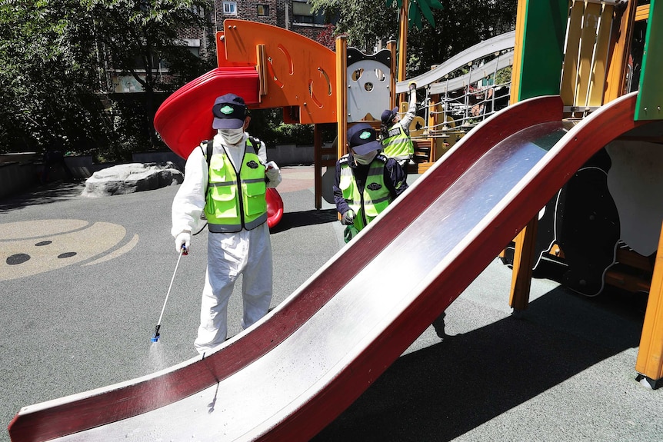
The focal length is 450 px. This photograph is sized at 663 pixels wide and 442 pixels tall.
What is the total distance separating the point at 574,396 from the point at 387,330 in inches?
67.6

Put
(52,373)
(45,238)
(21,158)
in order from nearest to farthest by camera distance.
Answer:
(52,373)
(45,238)
(21,158)

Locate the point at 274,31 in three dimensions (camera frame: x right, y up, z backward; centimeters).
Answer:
(-83, 275, -659)

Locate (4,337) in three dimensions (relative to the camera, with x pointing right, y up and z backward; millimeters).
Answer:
(-3022, -1075, -4191)

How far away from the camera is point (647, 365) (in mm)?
3059

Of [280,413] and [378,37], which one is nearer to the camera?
[280,413]

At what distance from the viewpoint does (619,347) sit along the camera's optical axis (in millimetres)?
3615

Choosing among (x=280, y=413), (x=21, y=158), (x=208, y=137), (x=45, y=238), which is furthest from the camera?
(x=21, y=158)

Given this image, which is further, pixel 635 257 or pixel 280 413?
pixel 635 257

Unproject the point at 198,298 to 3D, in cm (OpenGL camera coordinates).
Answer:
(-144, -84, -489)

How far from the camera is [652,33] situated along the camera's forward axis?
2814mm

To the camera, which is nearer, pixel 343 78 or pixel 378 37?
pixel 343 78

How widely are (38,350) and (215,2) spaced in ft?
88.5

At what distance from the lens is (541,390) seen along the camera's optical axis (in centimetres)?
309

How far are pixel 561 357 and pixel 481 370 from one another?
27.3 inches

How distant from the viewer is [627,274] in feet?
13.5

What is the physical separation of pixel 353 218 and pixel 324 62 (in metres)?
4.16

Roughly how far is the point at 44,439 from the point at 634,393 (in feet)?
12.0

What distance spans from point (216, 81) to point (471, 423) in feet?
17.0

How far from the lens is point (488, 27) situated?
17.9 m

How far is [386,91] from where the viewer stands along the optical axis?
7.43 metres

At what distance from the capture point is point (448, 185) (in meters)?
3.26

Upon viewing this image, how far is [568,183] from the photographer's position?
179 inches
